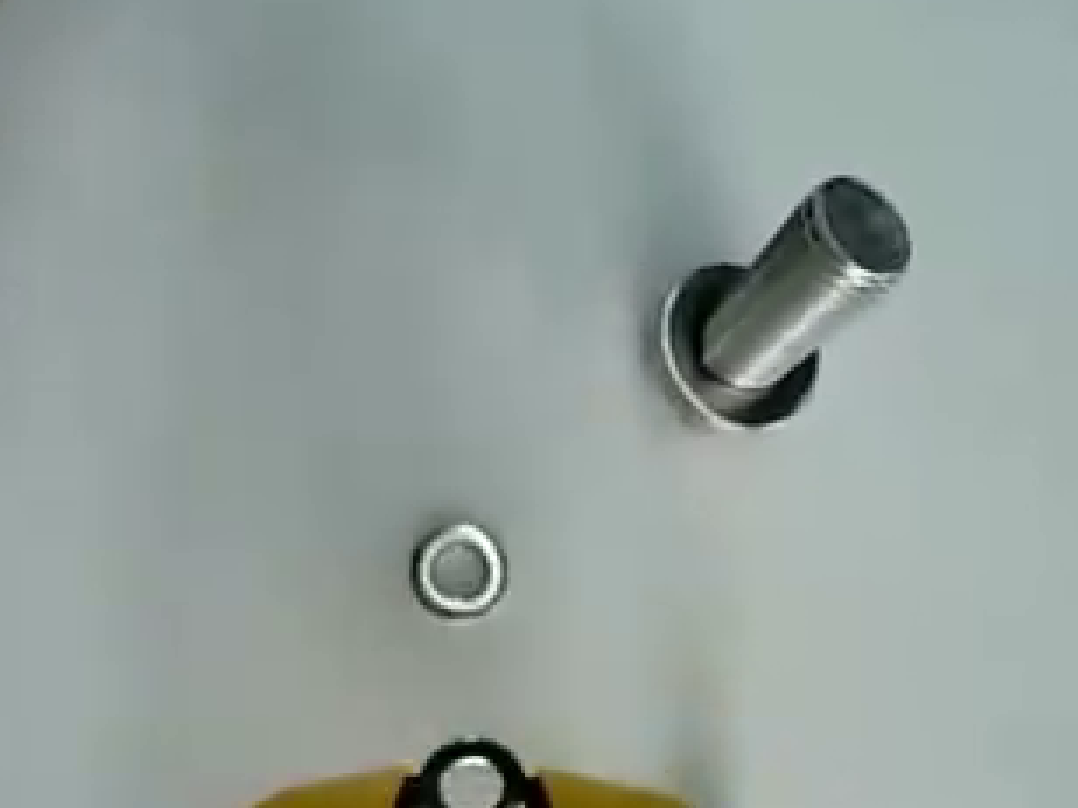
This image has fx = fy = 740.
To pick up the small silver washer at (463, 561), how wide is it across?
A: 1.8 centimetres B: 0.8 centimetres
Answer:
A
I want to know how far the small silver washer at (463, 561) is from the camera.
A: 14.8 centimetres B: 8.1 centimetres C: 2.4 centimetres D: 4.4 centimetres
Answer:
A
